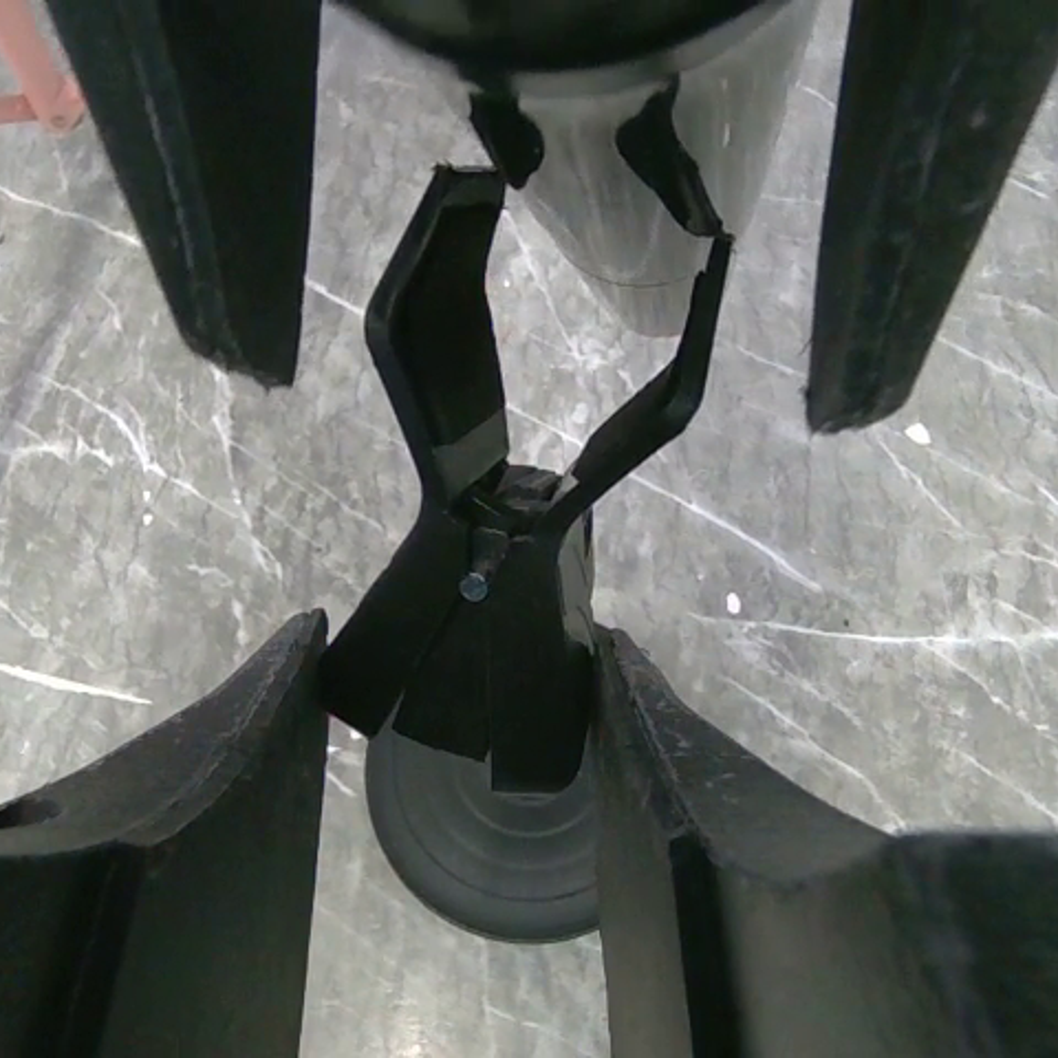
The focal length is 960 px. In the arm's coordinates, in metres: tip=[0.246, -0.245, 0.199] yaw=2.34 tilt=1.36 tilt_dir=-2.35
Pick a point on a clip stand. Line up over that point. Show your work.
Clip stand: pixel (461, 651)
Where the gripper would land: (470, 646)
Gap right in the picture ≈ 0.001 m
Gap up in the picture ≈ -0.005 m
Picture right, in the arm's axes = (cos(yaw), sin(yaw)) = (cos(2.34), sin(2.34)) = (-0.696, 0.718)
Picture up, in the arm's axes = (-sin(yaw), cos(yaw)) = (-0.718, -0.696)
Move = gap right × picture right + gap up × picture up = 0.001 × (-0.696, 0.718) + (-0.005) × (-0.718, -0.696) = (0.003, 0.004) m
Goal = tip + move = (0.246, -0.245) + (0.003, 0.004) = (0.249, -0.241) m
Length of the move = √(0.003² + 0.004²) = 0.005 m
Lined up already (within 0.02 m)? 0.005 < 0.02, so yes
